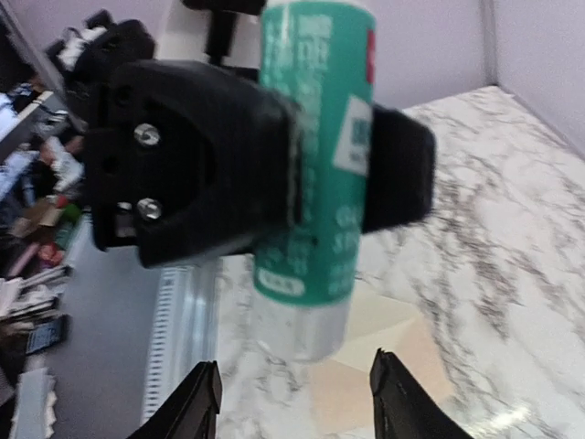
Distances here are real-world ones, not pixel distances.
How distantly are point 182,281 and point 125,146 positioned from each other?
1.598 feet

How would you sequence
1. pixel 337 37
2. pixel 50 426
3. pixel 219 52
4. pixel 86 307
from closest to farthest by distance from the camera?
pixel 337 37
pixel 219 52
pixel 50 426
pixel 86 307

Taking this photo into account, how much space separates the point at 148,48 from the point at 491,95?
72.4 centimetres

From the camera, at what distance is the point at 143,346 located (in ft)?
1.517

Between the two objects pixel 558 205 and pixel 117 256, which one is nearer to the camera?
pixel 558 205

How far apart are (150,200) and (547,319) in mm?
429

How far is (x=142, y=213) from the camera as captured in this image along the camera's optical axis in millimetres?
81

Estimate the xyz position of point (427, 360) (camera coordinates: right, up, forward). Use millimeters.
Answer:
(165, -166, 315)

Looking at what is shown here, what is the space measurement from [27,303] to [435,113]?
1128 millimetres

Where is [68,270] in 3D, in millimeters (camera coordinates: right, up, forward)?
(-572, -139, 690)

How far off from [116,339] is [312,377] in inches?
14.54

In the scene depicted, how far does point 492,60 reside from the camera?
58.7cm

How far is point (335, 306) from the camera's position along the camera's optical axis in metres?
0.053

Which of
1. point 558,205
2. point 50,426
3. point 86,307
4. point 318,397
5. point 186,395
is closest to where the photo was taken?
point 186,395

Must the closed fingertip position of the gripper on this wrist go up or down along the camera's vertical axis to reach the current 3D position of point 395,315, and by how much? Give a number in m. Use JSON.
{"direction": "down", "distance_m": 0.071}

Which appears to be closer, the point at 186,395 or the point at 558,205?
the point at 186,395

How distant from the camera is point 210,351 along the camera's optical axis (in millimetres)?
420

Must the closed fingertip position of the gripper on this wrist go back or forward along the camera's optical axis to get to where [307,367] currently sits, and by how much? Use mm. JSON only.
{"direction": "forward", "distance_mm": 267}

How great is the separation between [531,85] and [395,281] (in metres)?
0.523

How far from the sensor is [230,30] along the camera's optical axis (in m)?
0.116

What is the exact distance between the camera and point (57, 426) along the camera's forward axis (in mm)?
391

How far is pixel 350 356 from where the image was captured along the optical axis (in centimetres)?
35.2

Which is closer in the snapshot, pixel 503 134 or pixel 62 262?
pixel 503 134

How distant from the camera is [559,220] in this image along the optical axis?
1.141 ft

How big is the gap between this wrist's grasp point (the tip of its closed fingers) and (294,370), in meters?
0.305

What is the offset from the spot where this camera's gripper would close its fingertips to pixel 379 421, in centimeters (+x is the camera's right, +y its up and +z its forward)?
(2.9, -1.2, -1.1)

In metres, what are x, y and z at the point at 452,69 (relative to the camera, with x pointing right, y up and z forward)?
(0.440, 0.388, 0.690)
